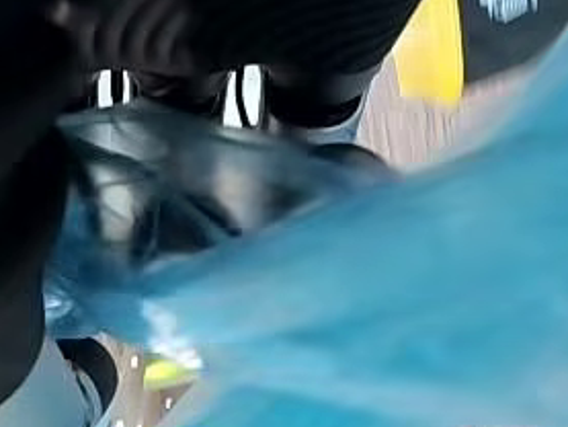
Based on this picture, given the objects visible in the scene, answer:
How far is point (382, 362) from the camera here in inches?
2.78

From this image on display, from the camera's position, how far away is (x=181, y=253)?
0.086 metres

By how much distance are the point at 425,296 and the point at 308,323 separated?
0.040 ft

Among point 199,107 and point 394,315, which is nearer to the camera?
point 394,315

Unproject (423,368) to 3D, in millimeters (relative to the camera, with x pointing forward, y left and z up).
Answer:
(70, -14, -17)

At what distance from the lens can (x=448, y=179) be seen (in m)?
0.075

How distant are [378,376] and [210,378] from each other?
0.019 meters

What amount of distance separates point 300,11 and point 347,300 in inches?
1.26

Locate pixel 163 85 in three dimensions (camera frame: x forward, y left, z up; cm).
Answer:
(11.1, 2.1, 2.3)

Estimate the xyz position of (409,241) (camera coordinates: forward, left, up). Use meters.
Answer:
(0.074, -0.013, -0.003)

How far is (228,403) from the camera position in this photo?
75 millimetres

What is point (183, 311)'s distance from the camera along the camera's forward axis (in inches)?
2.93

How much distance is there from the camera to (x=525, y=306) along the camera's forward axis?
71mm

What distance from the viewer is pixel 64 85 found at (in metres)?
0.056

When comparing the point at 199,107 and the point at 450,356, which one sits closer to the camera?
the point at 450,356

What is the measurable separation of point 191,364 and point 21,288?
24 mm

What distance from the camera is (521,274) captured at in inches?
2.78

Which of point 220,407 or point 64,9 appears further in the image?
point 220,407

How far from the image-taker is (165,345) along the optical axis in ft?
0.253

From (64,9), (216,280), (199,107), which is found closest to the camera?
(64,9)

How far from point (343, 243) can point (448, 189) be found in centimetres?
1.2

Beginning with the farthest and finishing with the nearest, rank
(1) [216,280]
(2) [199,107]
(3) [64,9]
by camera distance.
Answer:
(2) [199,107], (1) [216,280], (3) [64,9]
